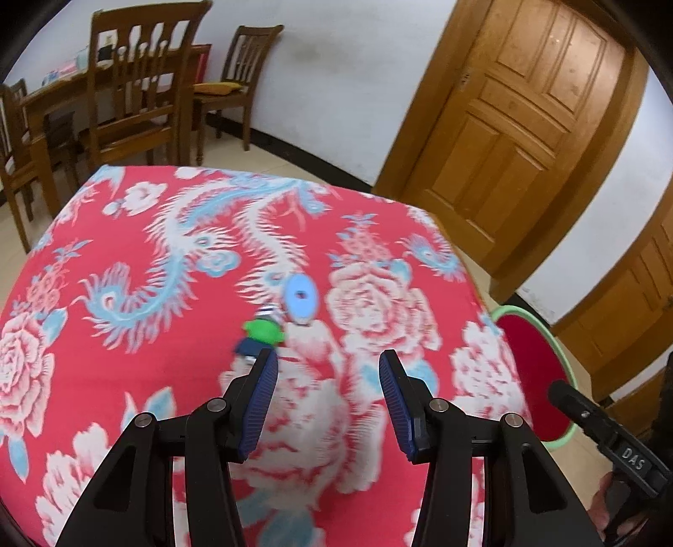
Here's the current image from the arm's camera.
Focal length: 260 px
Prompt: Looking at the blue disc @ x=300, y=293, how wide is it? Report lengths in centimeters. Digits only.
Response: 3.0

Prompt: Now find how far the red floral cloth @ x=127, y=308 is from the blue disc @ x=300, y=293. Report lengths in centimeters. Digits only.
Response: 15.0

